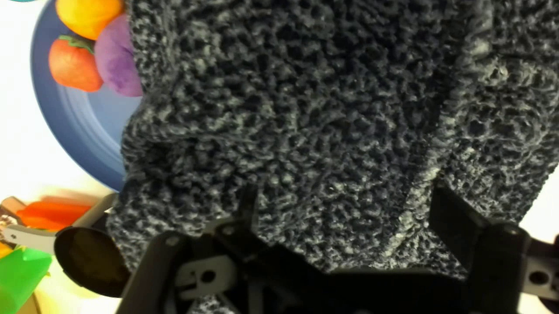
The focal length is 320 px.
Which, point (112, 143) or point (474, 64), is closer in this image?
point (474, 64)

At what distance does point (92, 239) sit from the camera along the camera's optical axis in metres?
0.405

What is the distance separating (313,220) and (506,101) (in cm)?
16.8

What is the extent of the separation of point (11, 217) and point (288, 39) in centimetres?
49.6

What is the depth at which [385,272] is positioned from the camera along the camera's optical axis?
0.096 metres

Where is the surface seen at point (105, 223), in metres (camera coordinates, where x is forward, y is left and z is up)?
(0.358, 0.196, -0.073)

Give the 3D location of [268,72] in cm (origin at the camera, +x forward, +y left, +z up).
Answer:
(19.1, 0.7, 5.1)

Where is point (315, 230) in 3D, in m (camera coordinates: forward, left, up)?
(0.281, -0.030, -0.064)

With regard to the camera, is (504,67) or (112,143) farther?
(112,143)

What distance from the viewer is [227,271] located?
4.56 inches

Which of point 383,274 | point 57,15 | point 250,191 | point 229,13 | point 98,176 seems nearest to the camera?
point 383,274

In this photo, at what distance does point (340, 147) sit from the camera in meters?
0.235

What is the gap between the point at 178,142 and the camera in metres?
0.218

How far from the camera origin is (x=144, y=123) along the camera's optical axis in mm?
210

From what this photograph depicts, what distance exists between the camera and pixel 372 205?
0.268 metres

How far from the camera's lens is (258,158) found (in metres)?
0.216

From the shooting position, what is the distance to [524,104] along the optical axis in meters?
0.222

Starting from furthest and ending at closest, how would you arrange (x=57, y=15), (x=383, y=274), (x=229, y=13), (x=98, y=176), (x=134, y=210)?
(x=98, y=176) → (x=57, y=15) → (x=134, y=210) → (x=229, y=13) → (x=383, y=274)

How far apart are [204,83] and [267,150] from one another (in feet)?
0.188

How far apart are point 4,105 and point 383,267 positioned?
48.0 cm

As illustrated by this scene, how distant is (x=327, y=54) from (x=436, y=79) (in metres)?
0.072

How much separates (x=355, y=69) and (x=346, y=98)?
0.061ft
